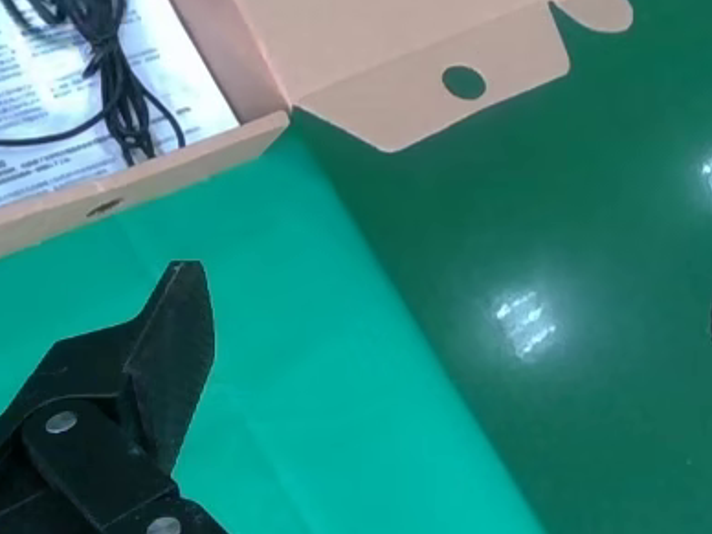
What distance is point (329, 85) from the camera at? 0.403 m
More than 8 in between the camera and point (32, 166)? yes
